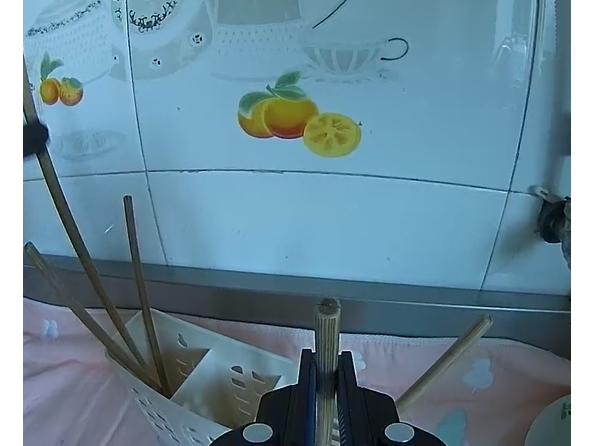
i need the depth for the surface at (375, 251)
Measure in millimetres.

334 millimetres

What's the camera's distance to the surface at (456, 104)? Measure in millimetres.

258 millimetres

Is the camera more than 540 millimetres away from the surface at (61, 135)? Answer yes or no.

no

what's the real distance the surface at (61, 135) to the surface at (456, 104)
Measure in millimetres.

375 millimetres

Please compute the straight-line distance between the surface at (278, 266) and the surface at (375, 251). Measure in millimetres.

96 millimetres

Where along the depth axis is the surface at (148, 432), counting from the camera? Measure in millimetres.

317 millimetres

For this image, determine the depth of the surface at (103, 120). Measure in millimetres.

313 millimetres

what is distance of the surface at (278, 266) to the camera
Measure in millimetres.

362 millimetres

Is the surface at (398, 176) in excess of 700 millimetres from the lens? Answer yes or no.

no

